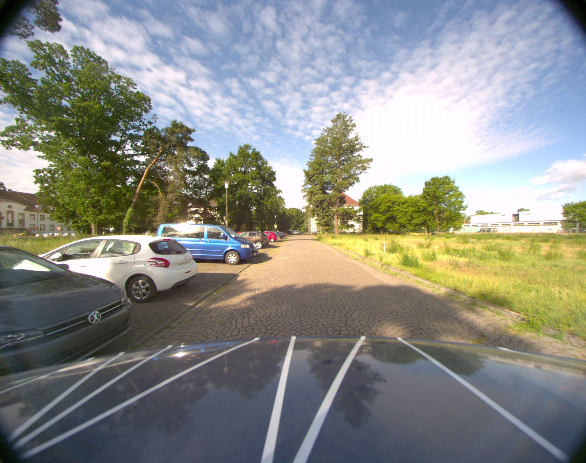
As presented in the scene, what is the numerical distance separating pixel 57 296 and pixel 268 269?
669 centimetres

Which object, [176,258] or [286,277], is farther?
[286,277]

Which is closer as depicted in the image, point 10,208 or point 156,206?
point 156,206

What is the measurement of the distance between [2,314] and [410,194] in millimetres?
57597

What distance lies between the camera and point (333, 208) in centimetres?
5553

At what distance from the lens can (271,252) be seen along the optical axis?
53.5 feet

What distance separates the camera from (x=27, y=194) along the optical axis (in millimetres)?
78370

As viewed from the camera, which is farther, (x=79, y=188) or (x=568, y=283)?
(x=79, y=188)

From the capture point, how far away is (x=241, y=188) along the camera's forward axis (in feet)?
207

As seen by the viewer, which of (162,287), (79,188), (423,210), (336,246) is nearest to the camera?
(162,287)

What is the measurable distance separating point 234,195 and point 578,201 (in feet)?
419

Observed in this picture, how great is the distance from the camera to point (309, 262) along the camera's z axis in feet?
36.1

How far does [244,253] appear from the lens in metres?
9.75

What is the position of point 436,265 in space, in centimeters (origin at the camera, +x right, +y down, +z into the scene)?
(586, 130, 849)

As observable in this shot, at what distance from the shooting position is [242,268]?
31.7 feet

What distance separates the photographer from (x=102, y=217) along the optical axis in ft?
97.4

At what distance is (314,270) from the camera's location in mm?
8708

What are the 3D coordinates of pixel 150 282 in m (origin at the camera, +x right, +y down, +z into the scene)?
(-3.11, 1.05, 4.45)

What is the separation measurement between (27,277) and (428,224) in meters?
48.2

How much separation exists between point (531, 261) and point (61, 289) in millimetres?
16662

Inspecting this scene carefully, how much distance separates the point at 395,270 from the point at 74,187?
42.8 m

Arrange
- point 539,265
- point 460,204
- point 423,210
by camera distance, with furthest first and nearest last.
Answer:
point 423,210 > point 460,204 > point 539,265

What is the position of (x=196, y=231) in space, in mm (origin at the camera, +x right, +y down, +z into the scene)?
(-4680, -89, 9867)
